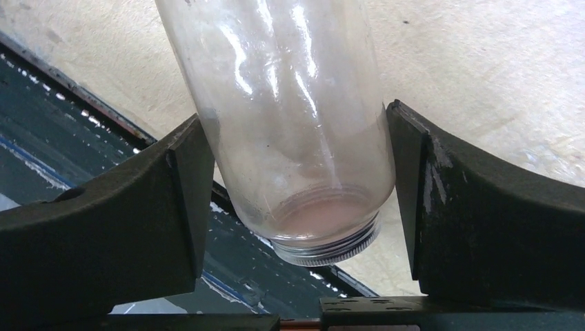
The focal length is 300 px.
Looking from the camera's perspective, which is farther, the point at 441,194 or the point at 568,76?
the point at 568,76

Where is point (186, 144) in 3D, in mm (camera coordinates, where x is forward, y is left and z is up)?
(106, 39, 9)

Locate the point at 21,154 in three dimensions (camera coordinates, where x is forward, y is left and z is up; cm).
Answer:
(21.4, 20.1, 1.1)

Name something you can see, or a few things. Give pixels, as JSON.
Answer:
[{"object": "clear capless bottle", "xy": [290, 103]}]

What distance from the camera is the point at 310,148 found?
0.106 metres

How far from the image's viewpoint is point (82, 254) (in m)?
0.061

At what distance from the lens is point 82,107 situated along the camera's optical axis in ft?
0.683

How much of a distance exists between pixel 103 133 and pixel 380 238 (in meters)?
0.195

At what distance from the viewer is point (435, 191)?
85mm

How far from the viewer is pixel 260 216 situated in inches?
4.47

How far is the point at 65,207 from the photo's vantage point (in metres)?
0.061

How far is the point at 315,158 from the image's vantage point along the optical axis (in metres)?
0.108

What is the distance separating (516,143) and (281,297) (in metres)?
0.161

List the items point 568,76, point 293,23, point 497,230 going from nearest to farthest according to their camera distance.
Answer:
point 497,230 < point 293,23 < point 568,76

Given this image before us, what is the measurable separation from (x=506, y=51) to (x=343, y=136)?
12.8 cm

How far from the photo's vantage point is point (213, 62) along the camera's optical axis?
4.10 inches

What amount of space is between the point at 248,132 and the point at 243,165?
13mm

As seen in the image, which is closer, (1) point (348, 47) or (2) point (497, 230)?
(2) point (497, 230)
